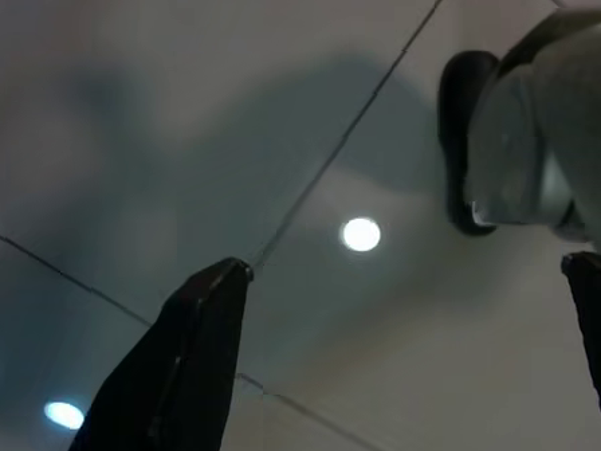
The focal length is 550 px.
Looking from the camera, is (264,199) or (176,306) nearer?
(176,306)

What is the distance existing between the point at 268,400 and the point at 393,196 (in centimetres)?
28.3

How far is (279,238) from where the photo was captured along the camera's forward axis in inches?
23.21

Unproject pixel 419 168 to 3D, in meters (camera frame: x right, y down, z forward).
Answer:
(0.122, -0.059, 0.550)

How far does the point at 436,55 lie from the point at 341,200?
173mm

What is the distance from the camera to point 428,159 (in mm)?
546

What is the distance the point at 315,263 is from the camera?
0.595 meters

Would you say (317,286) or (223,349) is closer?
(223,349)

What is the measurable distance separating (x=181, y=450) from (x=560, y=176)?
0.178 meters

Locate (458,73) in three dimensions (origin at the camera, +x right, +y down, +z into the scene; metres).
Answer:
(0.152, -0.148, 0.511)

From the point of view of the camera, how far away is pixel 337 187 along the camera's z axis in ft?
1.847

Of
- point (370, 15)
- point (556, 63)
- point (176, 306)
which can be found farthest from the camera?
point (370, 15)

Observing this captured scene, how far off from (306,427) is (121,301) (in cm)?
26.3

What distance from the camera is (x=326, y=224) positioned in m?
0.577

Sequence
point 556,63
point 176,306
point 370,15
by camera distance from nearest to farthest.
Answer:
1. point 176,306
2. point 556,63
3. point 370,15

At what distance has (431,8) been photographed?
19.89 inches

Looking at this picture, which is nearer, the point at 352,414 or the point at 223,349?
the point at 223,349

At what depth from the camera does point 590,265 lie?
96 millimetres

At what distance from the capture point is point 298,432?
2.176 ft

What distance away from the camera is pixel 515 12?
49.8 centimetres

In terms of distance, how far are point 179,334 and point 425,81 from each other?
491 mm

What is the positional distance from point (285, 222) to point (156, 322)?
0.497m

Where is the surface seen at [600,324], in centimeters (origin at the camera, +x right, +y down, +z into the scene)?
(5.3, 1.7, 9.2)
